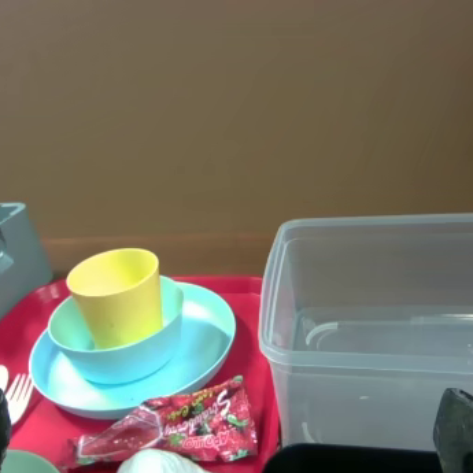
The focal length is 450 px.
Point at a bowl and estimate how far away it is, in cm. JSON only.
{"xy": [124, 364], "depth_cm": 34.6}
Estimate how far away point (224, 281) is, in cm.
48.6
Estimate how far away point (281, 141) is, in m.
0.578
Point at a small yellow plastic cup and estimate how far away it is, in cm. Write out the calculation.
Position in the image: (114, 279)
Edge pixels: (81, 313), (158, 279)
Size in the image = √((158 − 81)² + (313 − 279)²) = 84 px
True size ≈ 6.5 cm
Distance = focal length × true size ÷ size in the image = 450 × 6.5 ÷ 84 = 34.8 cm
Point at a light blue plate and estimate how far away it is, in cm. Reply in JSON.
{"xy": [103, 402], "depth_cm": 34.7}
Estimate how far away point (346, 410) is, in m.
0.243
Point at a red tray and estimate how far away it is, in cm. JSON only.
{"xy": [48, 425], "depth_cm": 34.1}
